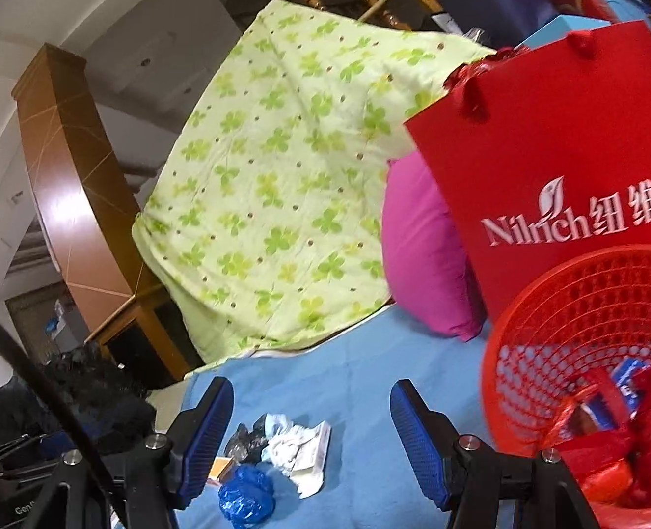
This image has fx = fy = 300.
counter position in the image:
Not found.
crumpled blue plastic bag position in the image:
(246, 495)
